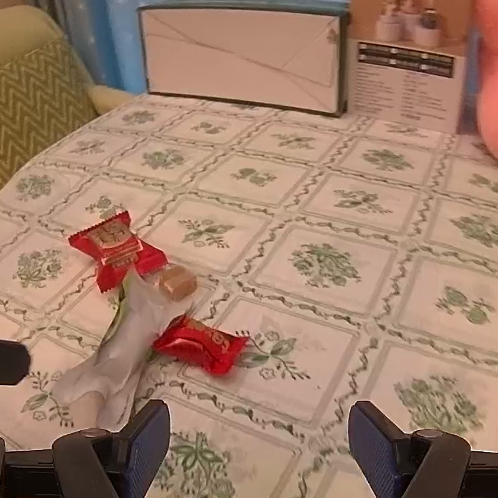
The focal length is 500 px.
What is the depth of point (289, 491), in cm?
21.9
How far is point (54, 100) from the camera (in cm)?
110.3
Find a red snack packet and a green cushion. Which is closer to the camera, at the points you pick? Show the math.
Red snack packet: at (213, 350), depth ≈ 27.1 cm
Green cushion: at (1, 112), depth ≈ 102.4 cm
Compare the depths: 27.1 < 102.4
Closer: red snack packet
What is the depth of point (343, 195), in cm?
40.1
